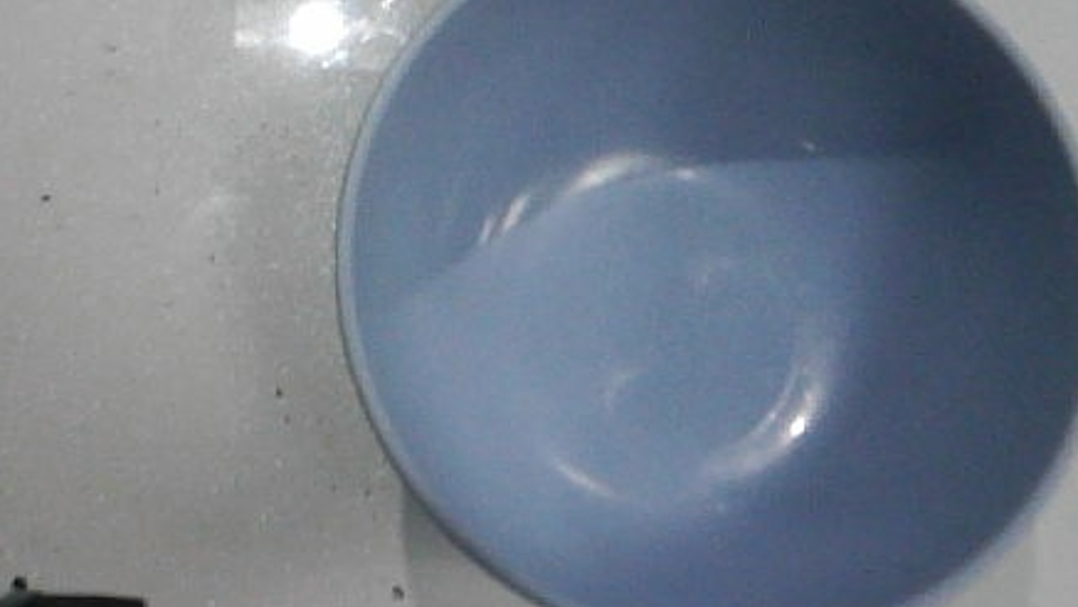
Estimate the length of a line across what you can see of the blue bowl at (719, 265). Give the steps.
Physical size ≈ 13.4 cm
Edge pixels: (360, 393), (1072, 156)
Size in pixels = √((1072 - 360)² + (393 - 156)²) = 750 px
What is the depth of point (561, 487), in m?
0.261
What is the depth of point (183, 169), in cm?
27.3
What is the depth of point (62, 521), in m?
0.257
